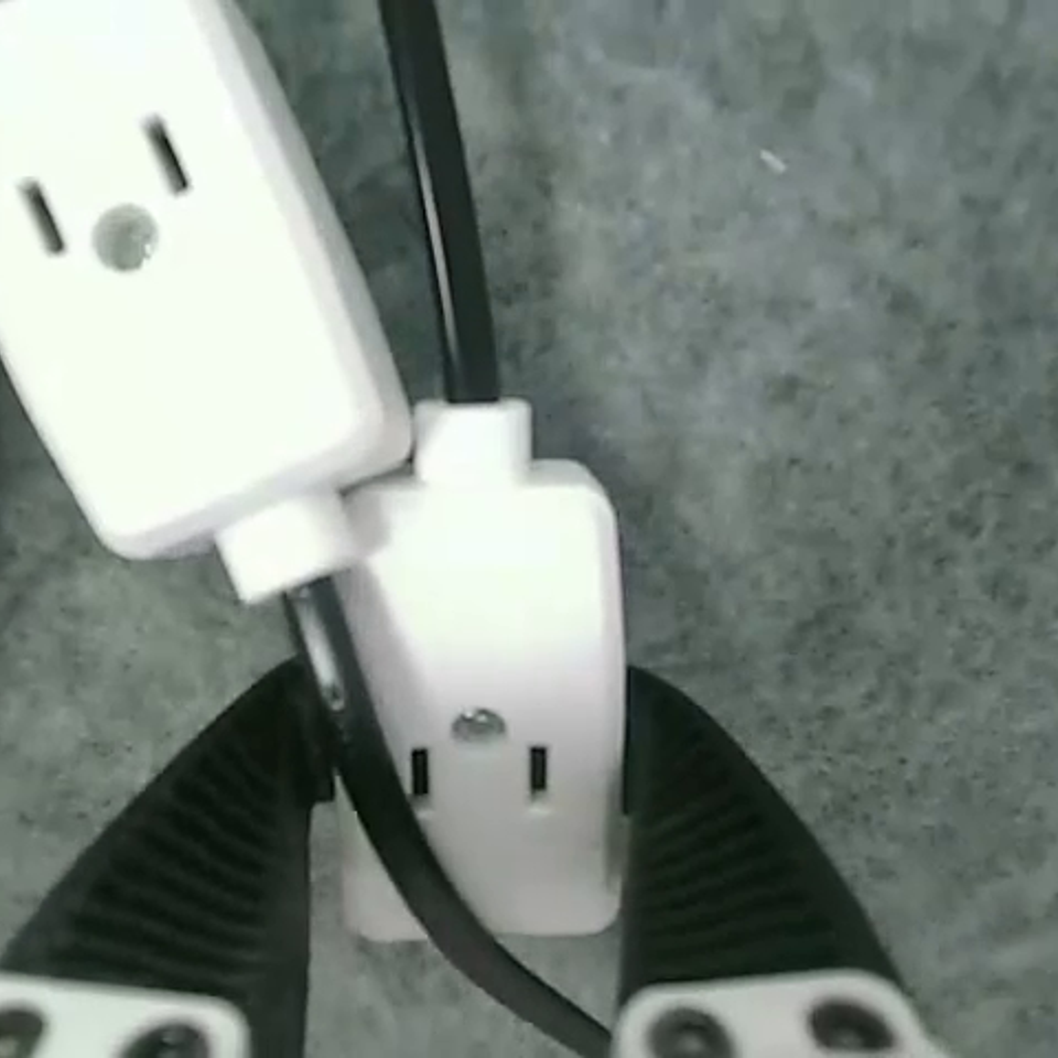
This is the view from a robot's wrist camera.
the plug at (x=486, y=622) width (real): 0.031 meters.
